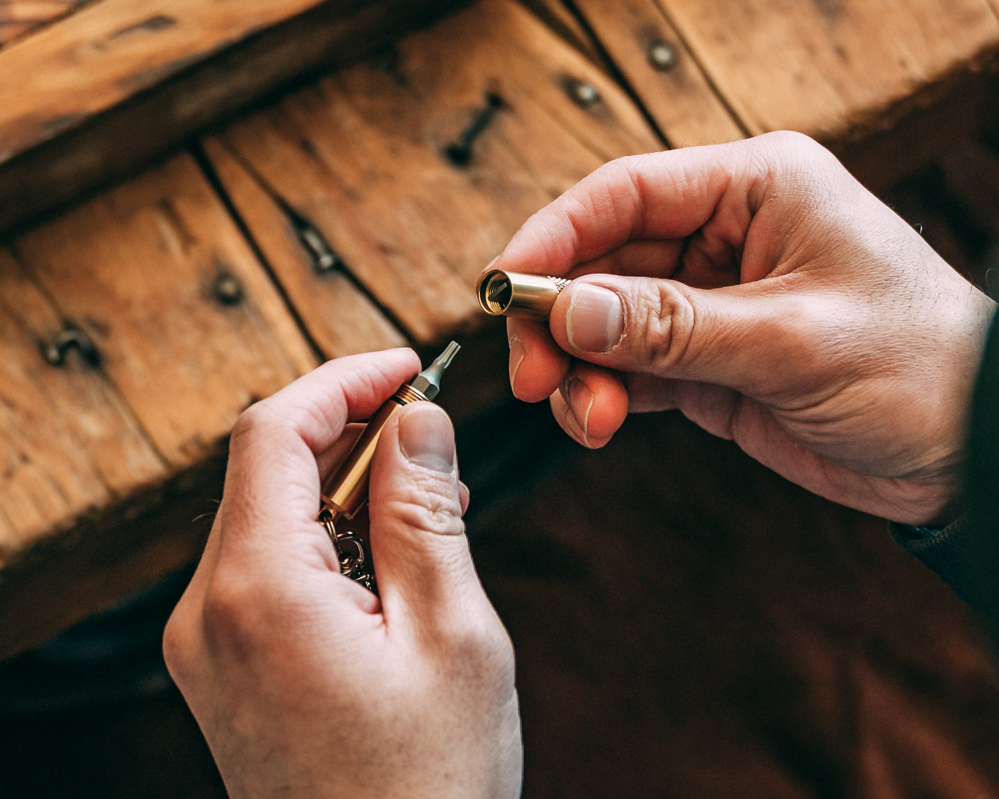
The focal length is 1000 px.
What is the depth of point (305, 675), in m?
0.20
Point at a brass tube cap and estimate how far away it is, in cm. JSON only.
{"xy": [517, 294], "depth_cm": 22.9}
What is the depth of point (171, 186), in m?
0.28
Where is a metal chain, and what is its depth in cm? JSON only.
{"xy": [350, 553], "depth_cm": 24.5}
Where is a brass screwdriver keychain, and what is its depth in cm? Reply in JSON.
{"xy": [359, 471], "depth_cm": 23.0}
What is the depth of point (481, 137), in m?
0.28
